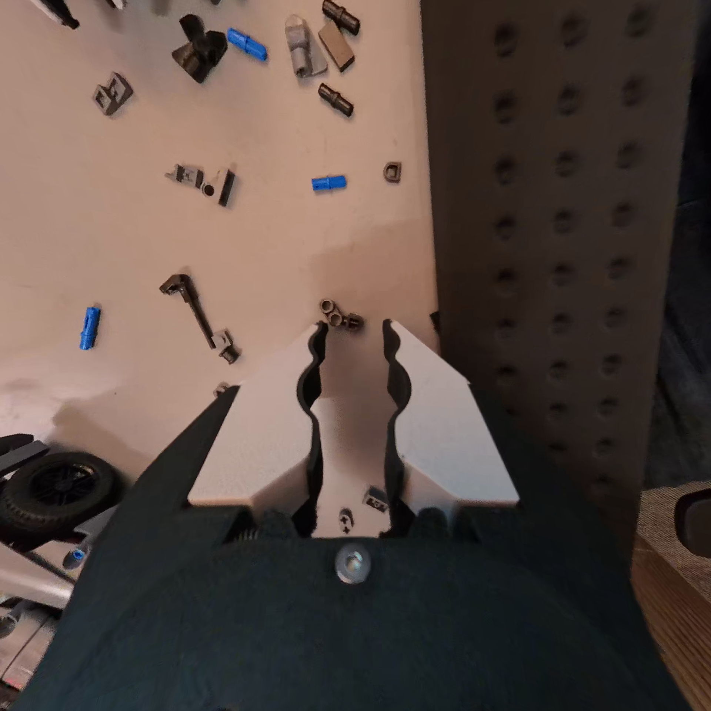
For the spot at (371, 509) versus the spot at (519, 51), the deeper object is the spot at (371, 509).
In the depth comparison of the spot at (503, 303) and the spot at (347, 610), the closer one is the spot at (347, 610).
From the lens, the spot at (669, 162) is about 12 centimeters away.
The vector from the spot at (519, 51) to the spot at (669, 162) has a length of 7 centimeters.
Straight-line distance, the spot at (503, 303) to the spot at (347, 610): 13 centimeters.
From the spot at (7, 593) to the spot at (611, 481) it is 29 centimeters.
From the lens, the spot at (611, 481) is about 15 centimeters away.
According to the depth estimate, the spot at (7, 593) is 13 centimeters from the camera.
